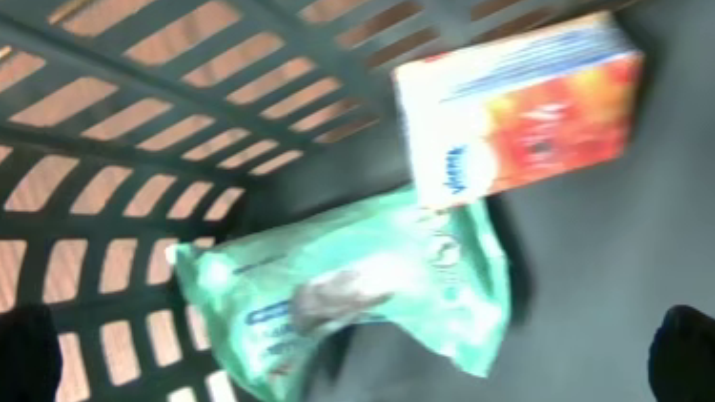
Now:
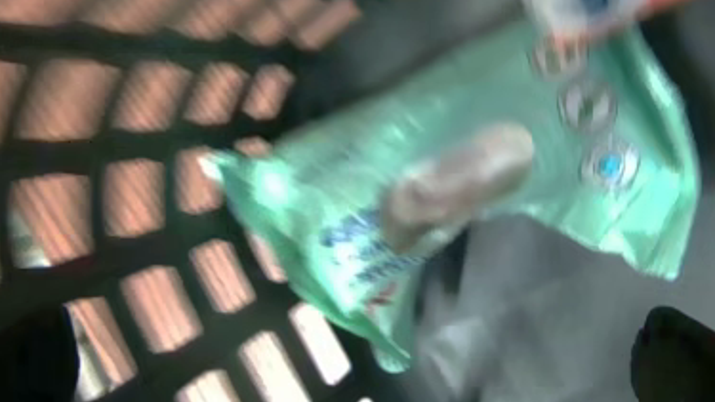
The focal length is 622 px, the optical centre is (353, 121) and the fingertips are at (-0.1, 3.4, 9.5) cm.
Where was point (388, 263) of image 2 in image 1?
[292, 341]
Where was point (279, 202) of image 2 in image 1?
[217, 287]
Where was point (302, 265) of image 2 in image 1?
[225, 338]
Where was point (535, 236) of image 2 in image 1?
[398, 344]
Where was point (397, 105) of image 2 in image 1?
[316, 230]
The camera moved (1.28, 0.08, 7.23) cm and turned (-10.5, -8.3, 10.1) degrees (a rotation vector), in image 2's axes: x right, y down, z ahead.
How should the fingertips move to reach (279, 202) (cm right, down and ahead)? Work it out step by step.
Same point in image 1: (217, 287)
Lens distortion: small
Without the rotation = (217, 287) rotated by (10.5, 8.3, -10.1) degrees = (332, 180)
Shift in x = 332 - 279 = 53 px
Pixels from centre = 332 - 353 = -21 px
Depth = (focal length · move right - pixels from centre · move ahead) / shift = (622 · 1.28 - (-21) · 7.23) / 53 = (796.16 - (-151.83)) / 53 = 947.99 / 53 = 17.9 cm
Right of the camera = (x - centre x) · depth / focal length = (279 - 353) · 17.9 / 622 = -2.1 cm
Down from the camera = (y - centre y) · depth / focal length = (202 - 121) · 17.9 / 622 = 2.3 cm
From the fingertips = (right, down, depth) - fingertips = (-2.1, 2.3, 17.9) - (-0.1, 3.4, 9.5) = (-2.0, -1.1, 8.4) cm
Between the fingers? no
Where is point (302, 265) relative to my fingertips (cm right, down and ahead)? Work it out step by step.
Same point in image 1: (225, 338)
Lens distortion: small
Without the rotation = (225, 338) rotated by (10.5, 8.3, -10.1) degrees = (348, 225)
Shift in x = 348 - 302 = 46 px
Pixels from centre = 348 - 353 = -5 px
Depth = (focal length · move right - pixels from centre · move ahead) / shift = (622 · 1.28 - (-5) · 7.23) / 46 = (796.16 - (-36.15)) / 46 = 832.31 / 46 = 18.1 cm
Right of the camera = (x - centre x) · depth / focal length = (302 - 353) · 18.1 / 622 = -1.5 cm
Down from the camera = (y - centre y) · depth / focal length = (265 - 121) · 18.1 / 622 = 4.2 cm
From the fingertips = (right, down, depth) - fingertips = (-1.5, 4.2, 18.1) - (-0.1, 3.4, 9.5) = (-1.4, 0.8, 8.6) cm
Between the fingers? no
